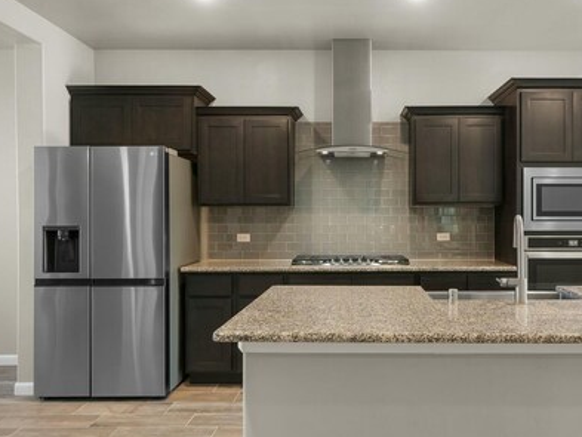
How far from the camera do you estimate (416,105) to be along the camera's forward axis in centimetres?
532

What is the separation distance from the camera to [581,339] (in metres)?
1.92

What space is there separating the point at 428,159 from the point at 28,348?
343 cm

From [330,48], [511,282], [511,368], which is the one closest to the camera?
[511,368]

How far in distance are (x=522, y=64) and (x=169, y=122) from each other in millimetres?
3078

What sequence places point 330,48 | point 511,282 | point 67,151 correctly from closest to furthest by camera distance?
point 511,282
point 67,151
point 330,48

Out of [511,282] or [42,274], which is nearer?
[511,282]

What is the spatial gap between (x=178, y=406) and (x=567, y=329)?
309cm

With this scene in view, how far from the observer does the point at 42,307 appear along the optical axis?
15.3 feet

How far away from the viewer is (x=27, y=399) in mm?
4778

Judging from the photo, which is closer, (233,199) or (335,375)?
(335,375)

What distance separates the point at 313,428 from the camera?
7.39 feet

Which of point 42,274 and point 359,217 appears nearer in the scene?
point 42,274

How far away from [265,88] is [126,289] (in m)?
2.16

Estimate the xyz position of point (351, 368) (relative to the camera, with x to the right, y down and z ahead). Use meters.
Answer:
(0.22, 0.54, 2.24)

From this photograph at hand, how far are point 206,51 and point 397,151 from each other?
1910 millimetres

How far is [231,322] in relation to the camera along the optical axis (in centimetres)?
224

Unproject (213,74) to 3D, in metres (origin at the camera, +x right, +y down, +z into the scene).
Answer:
(-0.67, -1.27, 5.63)

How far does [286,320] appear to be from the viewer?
225 centimetres

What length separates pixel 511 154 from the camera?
484 cm

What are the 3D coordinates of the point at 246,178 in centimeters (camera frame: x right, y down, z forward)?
(-36, -33, 524)

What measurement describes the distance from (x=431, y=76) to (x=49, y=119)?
314 cm

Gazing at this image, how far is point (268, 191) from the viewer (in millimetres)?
5232
